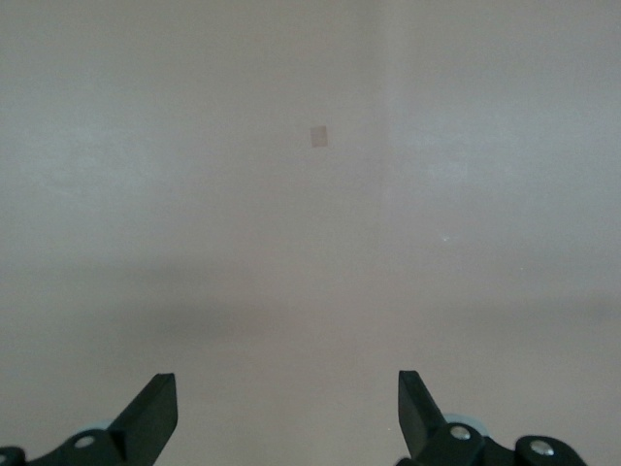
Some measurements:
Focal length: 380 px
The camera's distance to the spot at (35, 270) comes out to 22.6 inches.
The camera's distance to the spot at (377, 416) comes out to 23.7 inches.
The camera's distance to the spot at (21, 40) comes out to 21.2 inches.
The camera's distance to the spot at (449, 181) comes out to 22.1 inches.
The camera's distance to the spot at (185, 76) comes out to 21.5 inches.
